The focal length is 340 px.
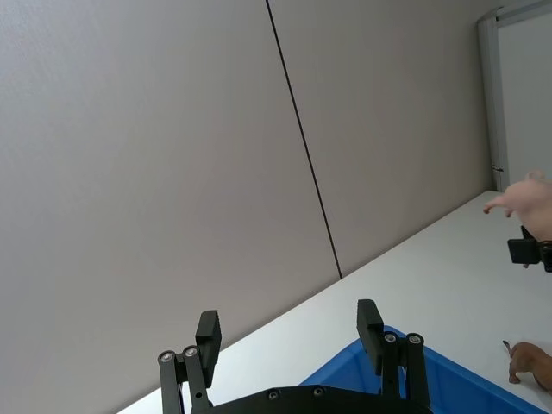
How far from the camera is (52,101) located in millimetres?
383

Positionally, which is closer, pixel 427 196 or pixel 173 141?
pixel 173 141

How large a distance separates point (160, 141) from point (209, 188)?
9.1 cm

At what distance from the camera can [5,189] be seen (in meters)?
0.376

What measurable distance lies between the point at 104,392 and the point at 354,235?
455mm

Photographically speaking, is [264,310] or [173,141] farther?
[264,310]

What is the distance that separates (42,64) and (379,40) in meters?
0.497

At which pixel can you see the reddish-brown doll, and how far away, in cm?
[530,362], 32.4 cm

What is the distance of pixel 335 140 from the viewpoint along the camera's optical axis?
0.571 m

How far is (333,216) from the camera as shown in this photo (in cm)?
59.3

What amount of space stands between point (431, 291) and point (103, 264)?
1.542 feet

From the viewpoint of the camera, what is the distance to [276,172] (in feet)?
1.736

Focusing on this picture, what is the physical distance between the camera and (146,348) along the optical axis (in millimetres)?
476

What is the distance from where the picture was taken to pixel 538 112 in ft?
2.048

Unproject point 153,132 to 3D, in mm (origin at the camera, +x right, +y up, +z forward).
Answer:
(-160, 90, 438)

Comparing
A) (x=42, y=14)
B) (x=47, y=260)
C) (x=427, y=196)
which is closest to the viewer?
(x=42, y=14)

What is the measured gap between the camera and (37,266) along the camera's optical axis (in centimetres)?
40.1

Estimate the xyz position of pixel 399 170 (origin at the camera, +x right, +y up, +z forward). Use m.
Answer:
(0.234, 0.061, 0.649)
